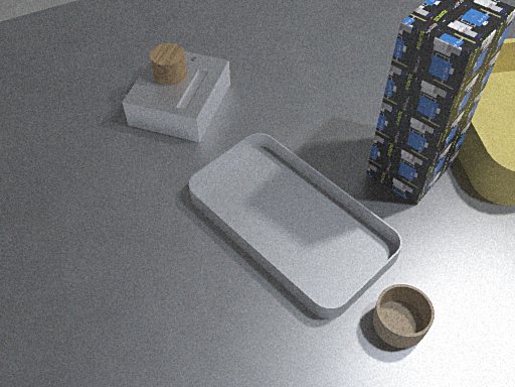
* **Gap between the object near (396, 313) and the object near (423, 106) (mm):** 129 mm
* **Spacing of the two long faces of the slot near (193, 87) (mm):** 15 mm
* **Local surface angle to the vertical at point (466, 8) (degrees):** 90 degrees
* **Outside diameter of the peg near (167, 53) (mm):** 46 mm
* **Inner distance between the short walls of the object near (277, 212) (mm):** 236 mm
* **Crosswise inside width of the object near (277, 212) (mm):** 127 mm
